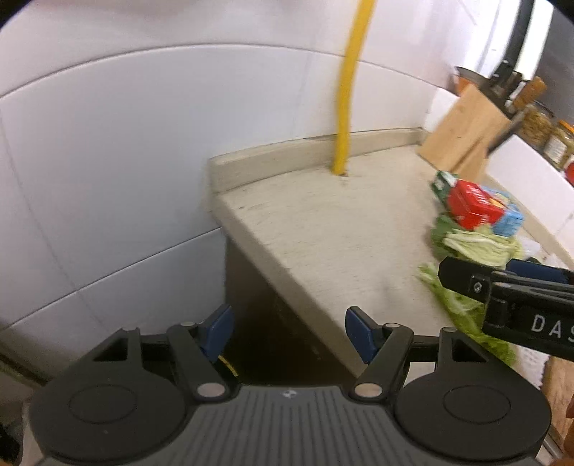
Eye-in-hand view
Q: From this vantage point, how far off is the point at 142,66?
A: 6.1 inches.
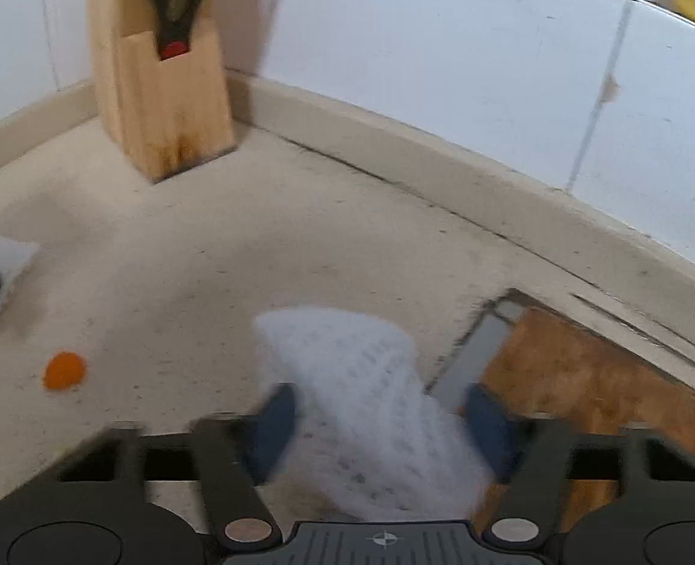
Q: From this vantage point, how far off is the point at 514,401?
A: 6.4 inches.
